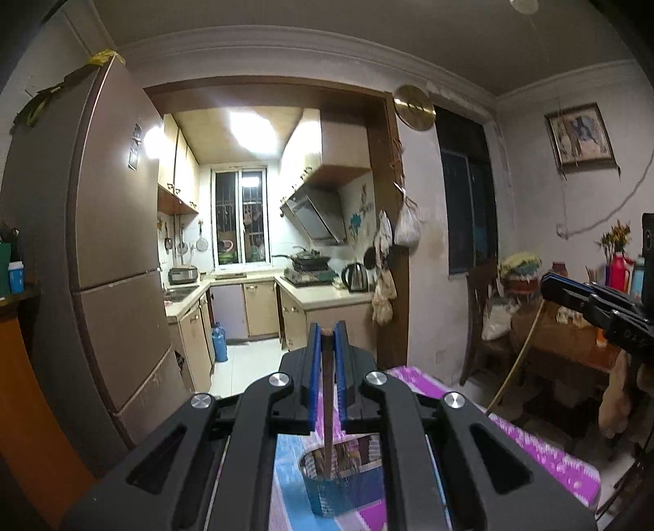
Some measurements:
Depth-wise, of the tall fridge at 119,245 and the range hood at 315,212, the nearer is the tall fridge.
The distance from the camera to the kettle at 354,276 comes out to 1.8 meters.
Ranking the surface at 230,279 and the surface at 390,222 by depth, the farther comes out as the surface at 230,279.
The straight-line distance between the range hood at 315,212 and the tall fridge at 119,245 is 1.8 meters.
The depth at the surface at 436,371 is 1.6 meters.
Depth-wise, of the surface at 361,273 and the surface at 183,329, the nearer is the surface at 183,329.
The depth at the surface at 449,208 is 1.6 meters.
